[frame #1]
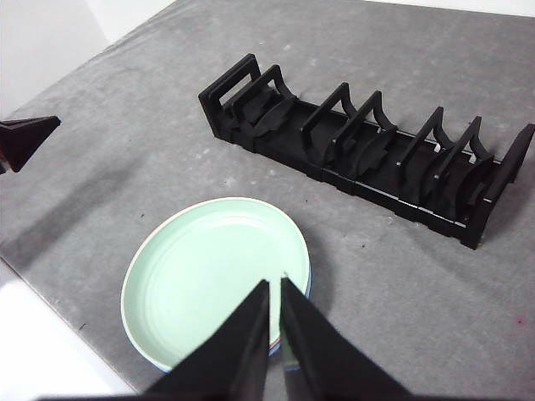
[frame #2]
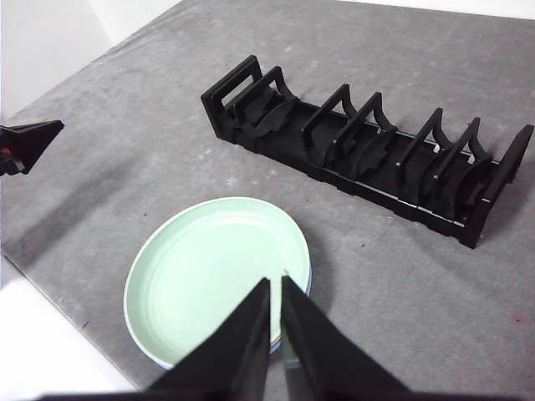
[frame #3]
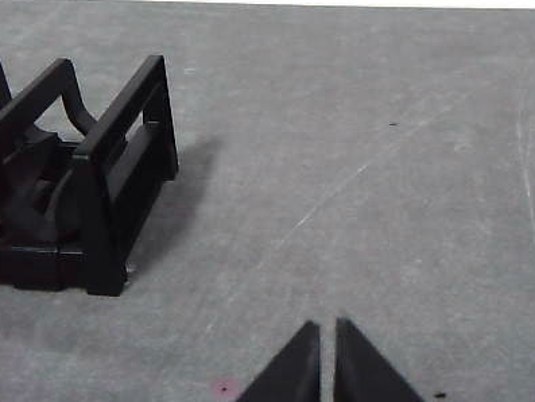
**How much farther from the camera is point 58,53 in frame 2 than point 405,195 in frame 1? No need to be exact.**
1.04m.

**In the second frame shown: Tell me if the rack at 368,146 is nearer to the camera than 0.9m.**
Yes.

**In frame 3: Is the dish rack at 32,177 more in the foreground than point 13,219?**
No.

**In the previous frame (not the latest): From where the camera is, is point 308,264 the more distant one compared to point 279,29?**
No.

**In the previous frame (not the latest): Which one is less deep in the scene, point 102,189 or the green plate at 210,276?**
The green plate at 210,276.

